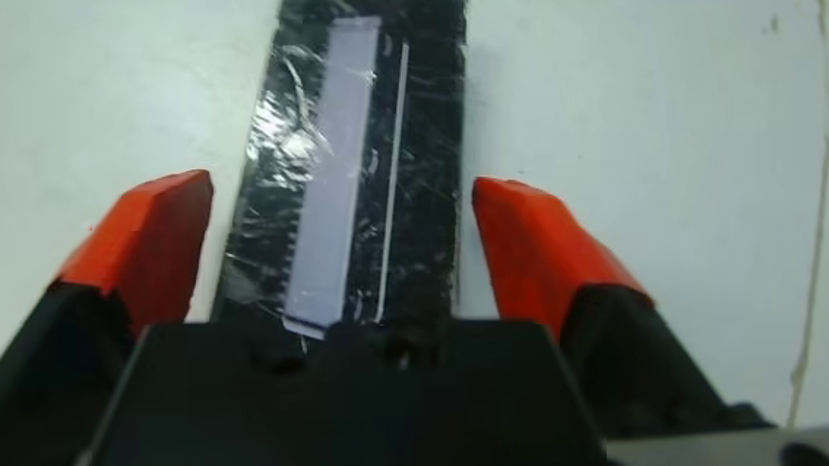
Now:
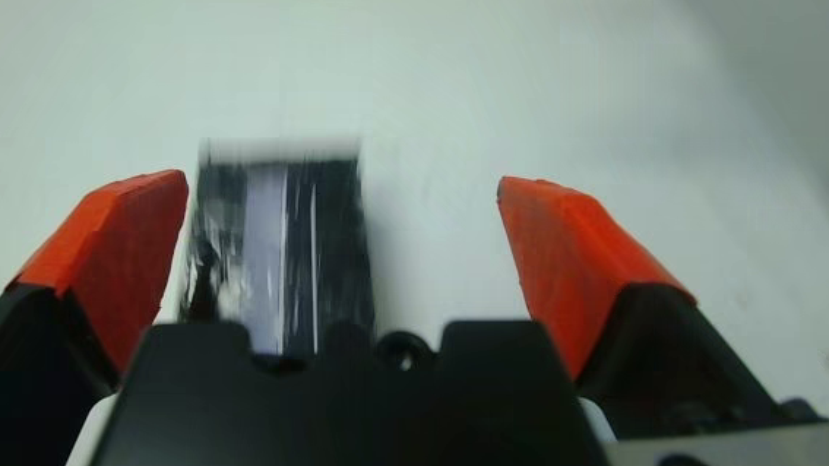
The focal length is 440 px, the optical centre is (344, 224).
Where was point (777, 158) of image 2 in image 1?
out of view
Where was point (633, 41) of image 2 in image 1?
out of view
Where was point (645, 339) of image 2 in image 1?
on the gripper
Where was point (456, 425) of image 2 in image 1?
on the gripper
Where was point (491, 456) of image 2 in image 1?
on the gripper
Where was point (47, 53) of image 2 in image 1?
out of view
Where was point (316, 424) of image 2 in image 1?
on the gripper
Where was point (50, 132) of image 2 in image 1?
out of view
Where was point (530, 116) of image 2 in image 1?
out of view
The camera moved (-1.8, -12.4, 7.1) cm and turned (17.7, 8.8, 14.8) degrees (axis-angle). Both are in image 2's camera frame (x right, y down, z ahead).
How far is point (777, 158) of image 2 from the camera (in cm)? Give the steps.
Same point in image 1: out of view, so can't triangulate
Depth by eye ≈ 21.9 cm
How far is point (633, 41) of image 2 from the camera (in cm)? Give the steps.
Same point in image 1: out of view, so can't triangulate
Depth by eye ≈ 27.3 cm
